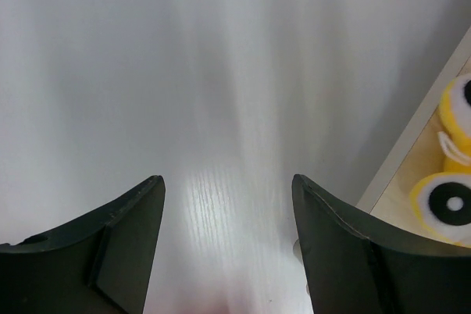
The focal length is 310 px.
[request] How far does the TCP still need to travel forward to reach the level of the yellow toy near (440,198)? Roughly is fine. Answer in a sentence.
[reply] I'd say 3 centimetres.
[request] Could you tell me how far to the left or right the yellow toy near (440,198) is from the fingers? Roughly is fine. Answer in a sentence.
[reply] I'd say 15 centimetres right.
